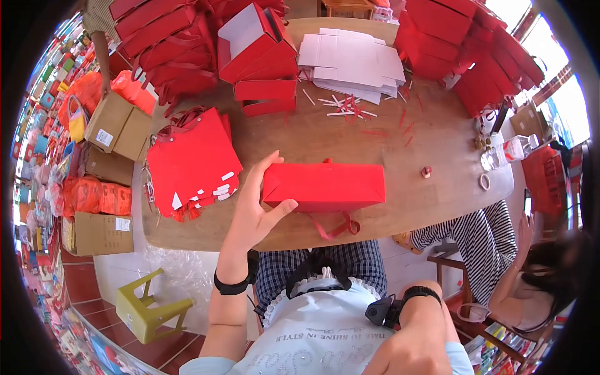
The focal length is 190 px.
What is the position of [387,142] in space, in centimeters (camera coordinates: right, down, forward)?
(20.5, -11.4, 41.8)

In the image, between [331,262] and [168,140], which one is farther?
[331,262]

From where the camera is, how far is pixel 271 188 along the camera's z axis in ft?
0.883

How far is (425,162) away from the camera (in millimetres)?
407

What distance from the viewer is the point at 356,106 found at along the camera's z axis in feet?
1.421

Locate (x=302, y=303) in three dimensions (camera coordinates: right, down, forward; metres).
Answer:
(0.000, 0.228, 0.338)

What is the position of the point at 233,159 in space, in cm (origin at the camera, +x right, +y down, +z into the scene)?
(-14.8, -6.5, 39.4)

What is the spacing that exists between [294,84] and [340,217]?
292mm

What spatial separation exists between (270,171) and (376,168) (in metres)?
0.158

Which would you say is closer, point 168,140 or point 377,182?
point 377,182

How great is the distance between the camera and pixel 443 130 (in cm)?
42.6

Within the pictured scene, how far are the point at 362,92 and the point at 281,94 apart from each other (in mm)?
222

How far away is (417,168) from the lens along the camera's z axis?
1.335ft

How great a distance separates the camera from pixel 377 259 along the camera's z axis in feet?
1.793

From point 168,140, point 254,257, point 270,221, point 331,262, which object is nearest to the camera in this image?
point 270,221

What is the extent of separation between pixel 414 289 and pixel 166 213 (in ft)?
1.746

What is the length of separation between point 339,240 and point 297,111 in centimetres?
31.2

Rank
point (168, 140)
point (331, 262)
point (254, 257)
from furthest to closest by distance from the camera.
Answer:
point (331, 262) > point (168, 140) > point (254, 257)

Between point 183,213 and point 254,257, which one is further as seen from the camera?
point 183,213

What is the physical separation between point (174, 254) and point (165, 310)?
0.424 m

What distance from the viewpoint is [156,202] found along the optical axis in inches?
15.04

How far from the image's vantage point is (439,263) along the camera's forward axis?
3.093 feet

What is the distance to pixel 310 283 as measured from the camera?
1.509ft
